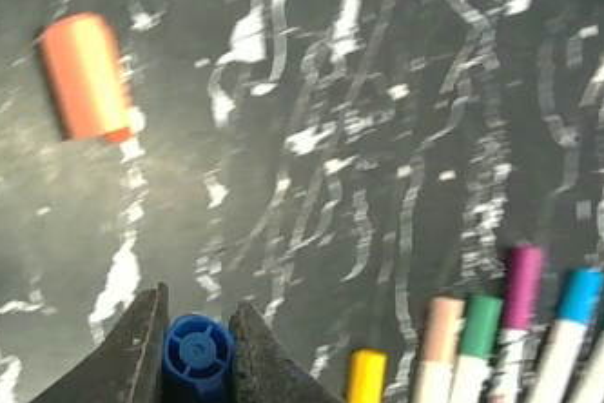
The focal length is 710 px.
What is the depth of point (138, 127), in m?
0.266
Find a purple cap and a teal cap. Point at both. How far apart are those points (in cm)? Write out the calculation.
Purple cap: pixel (525, 260), depth ~ 35.2 cm
Teal cap: pixel (477, 340), depth ~ 34.1 cm
Gap in the image plane ~ 4.7 cm
Depth gap = 35.2 - 34.1 = 1.1 cm
Straight-line distance = sqrt(gap in the image plane**2 + depth gap**2) = sqrt(4.7**2 + 1.1**2) = 4.8 cm
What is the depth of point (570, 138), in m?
0.375
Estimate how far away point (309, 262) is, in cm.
30.5
